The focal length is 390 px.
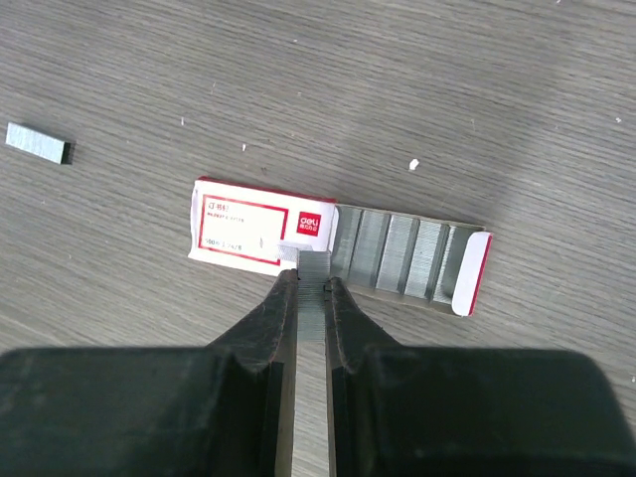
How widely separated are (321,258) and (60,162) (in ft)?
0.498

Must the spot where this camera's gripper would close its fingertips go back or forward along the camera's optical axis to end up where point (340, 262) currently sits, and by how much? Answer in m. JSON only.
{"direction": "forward", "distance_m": 0.036}

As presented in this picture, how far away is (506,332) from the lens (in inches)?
6.90

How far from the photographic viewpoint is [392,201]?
177 mm

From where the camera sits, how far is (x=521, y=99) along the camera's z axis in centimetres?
16.1

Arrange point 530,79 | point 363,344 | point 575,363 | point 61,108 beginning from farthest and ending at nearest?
point 61,108 → point 530,79 → point 363,344 → point 575,363

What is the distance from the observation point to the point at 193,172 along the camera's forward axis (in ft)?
0.639

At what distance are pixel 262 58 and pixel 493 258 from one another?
0.456 ft

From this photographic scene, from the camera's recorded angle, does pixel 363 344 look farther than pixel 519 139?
No

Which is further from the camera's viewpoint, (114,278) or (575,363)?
(114,278)

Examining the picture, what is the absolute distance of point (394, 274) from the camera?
0.181m

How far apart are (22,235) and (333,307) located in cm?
21.0

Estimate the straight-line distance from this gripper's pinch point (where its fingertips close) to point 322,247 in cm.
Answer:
2.8

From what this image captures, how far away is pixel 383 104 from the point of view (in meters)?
0.172

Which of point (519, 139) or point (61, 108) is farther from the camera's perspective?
point (61, 108)

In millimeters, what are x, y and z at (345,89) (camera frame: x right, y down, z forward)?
(12, -67, 174)

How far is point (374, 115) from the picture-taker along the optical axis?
6.83 inches

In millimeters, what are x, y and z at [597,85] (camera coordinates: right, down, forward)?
(112, -61, 154)

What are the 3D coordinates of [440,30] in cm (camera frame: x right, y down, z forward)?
(5.1, -8.8, 16.3)

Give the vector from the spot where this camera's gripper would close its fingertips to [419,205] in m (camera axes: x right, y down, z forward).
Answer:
(0.048, -0.033, 0.026)

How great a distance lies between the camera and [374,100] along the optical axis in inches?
6.79

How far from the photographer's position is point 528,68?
0.520ft

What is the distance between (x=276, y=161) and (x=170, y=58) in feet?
0.242

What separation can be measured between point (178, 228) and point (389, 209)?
0.108m

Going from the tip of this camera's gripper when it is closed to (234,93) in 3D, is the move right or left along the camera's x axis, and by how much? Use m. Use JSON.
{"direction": "left", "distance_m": 0.038}

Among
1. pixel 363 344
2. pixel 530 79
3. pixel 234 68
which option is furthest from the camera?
pixel 234 68

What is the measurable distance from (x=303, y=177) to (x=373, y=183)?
0.107 feet
